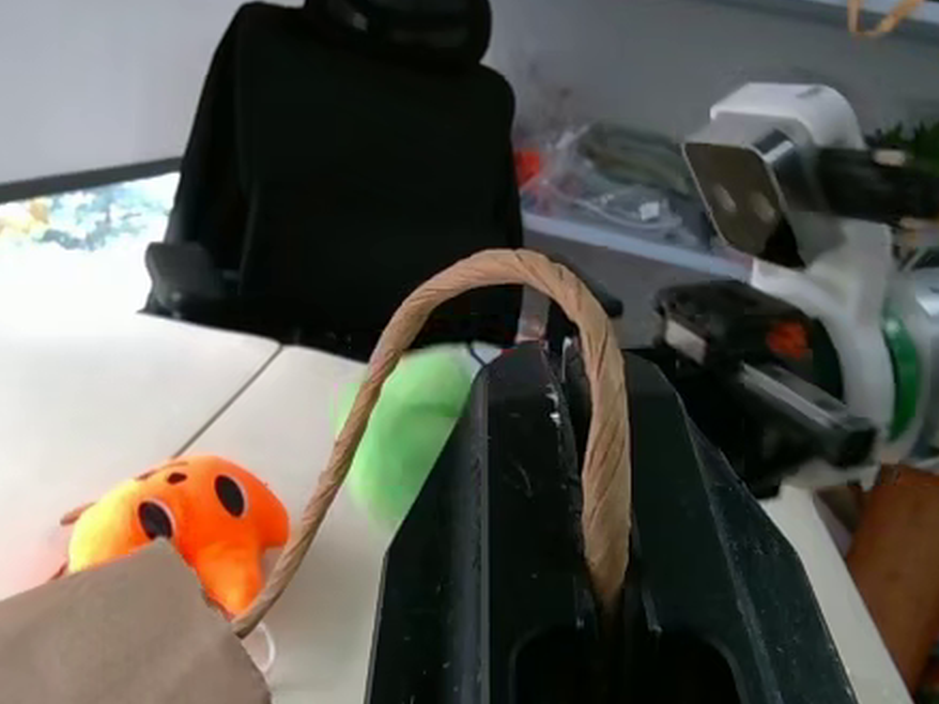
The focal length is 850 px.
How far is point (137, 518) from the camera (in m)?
0.35
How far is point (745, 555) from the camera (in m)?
0.07
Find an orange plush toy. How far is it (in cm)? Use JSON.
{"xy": [206, 506], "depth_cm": 36.7}
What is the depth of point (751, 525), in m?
0.07
